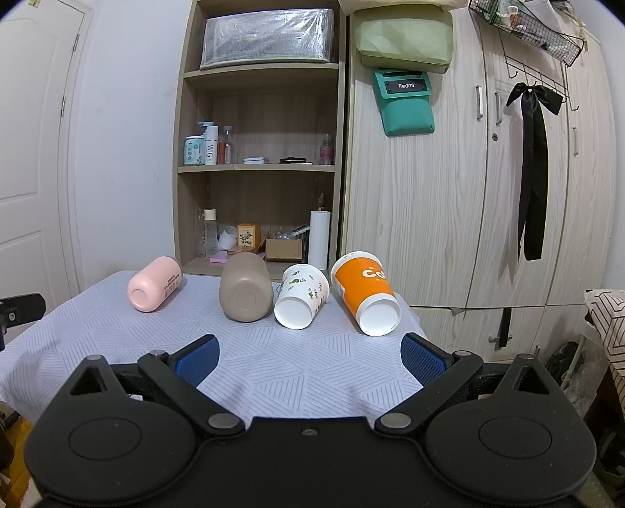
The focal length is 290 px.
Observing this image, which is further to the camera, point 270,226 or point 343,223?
point 270,226

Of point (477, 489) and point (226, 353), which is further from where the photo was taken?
point (226, 353)

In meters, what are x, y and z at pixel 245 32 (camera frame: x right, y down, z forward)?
(-0.181, -0.679, 0.607)

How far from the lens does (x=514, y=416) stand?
0.155ft

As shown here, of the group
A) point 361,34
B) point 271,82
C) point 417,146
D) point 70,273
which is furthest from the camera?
point 70,273

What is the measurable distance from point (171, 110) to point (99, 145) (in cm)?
44.4

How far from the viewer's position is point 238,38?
614 mm

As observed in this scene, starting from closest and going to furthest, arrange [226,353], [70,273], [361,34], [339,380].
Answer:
1. [339,380]
2. [226,353]
3. [361,34]
4. [70,273]

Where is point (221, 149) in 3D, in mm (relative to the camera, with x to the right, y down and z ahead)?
(-274, -375, 820)

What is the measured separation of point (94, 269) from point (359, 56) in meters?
1.552

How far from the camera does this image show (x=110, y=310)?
37.7 cm

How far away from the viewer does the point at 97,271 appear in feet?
4.140

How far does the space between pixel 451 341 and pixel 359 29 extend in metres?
0.911

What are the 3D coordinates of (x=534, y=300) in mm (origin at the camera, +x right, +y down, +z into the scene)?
(767, 104, 769)

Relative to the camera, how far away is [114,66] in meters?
0.926

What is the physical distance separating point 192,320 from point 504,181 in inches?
32.69

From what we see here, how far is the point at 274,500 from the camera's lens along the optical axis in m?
0.037

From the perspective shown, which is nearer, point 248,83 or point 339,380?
point 339,380

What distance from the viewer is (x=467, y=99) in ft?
1.960

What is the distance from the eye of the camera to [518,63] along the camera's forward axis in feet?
1.734

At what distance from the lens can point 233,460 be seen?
4.5 centimetres

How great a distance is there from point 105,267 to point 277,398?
144.7cm

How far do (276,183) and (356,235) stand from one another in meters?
0.446
